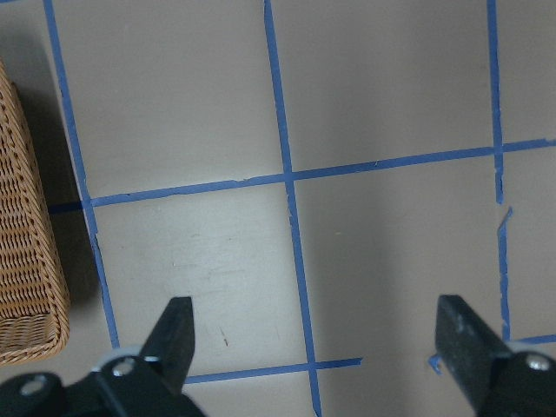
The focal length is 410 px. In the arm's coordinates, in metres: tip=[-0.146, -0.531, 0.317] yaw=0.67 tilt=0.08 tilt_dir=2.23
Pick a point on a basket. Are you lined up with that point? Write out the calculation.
Basket: pixel (33, 290)
Going straight down, the gripper lands at: (301, 205)
Error right in the picture ≈ -0.314 m
Error up in the picture ≈ -0.092 m
Picture right, in the arm's axes = (cos(yaw), sin(yaw)) = (cos(0.67), sin(0.67)) = (0.784, 0.621)
Picture up, in the arm's axes = (-sin(yaw), cos(yaw)) = (-0.621, 0.784)
Move = error right × picture right + error up × picture up = -0.314 × (0.784, 0.621) + (-0.092) × (-0.621, 0.784) = (-0.189, -0.267) m
New position = tip + move = (-0.146, -0.531) + (-0.189, -0.267) = (-0.335, -0.798) m
Distance to move = √((-0.189)² + (-0.267)²) = 0.327 m
Lined up (within 0.02 m)? 0.327 ≥ 0.02, so no
